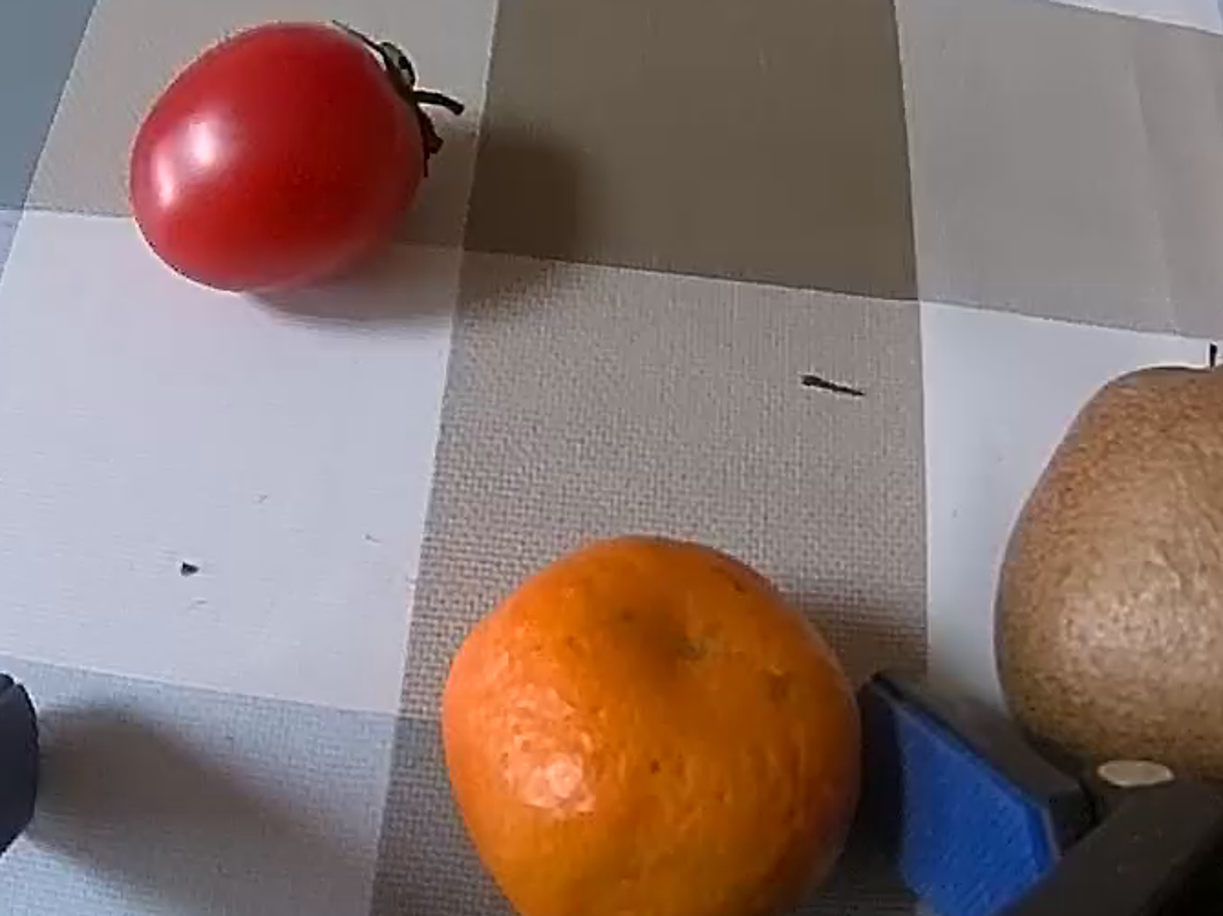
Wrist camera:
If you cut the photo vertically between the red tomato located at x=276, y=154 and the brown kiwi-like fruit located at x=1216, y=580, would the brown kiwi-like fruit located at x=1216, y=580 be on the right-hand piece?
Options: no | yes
yes
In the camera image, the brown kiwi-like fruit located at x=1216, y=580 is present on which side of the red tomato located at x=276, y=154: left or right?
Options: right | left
right
